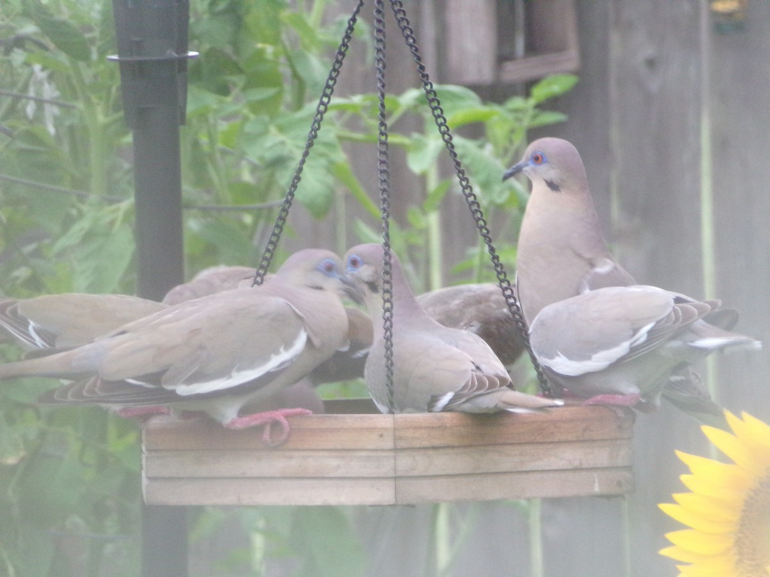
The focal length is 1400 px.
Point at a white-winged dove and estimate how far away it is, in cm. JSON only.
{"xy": [611, 313], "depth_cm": 99.5}
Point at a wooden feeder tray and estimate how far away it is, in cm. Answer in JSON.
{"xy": [393, 458], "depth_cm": 90.1}
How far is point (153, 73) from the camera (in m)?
1.030
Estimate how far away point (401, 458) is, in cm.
90.3
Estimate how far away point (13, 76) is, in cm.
123.2
